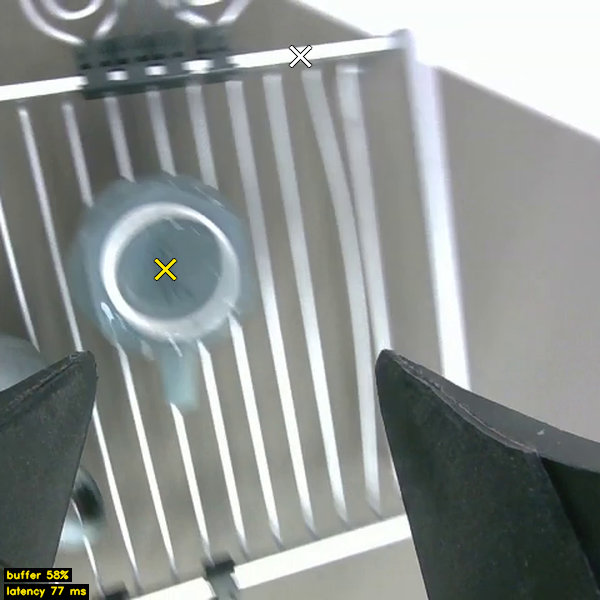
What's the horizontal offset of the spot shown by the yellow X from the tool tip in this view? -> Left: 2.5 cm.
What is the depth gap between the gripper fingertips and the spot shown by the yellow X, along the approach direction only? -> Roughly 4.3 cm.
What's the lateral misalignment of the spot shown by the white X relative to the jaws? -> Right: 3.5 cm.
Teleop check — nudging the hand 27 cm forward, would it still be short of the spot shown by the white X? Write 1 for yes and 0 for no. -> 0
